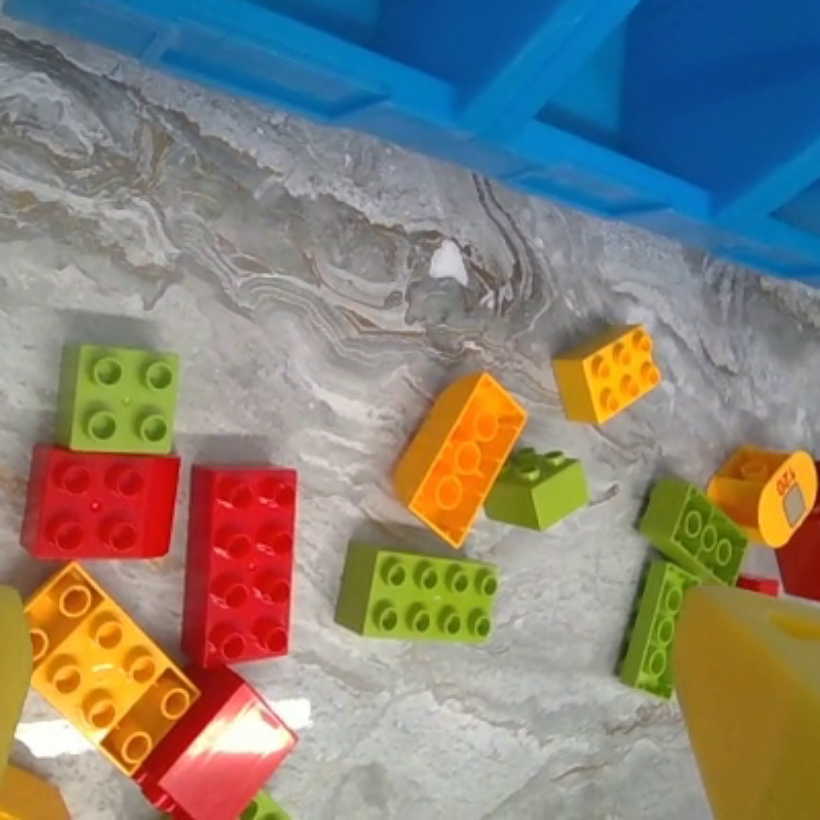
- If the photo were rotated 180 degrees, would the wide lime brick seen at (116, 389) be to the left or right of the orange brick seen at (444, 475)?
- right
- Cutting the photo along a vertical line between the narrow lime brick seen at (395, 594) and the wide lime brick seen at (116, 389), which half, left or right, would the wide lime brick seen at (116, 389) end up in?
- left
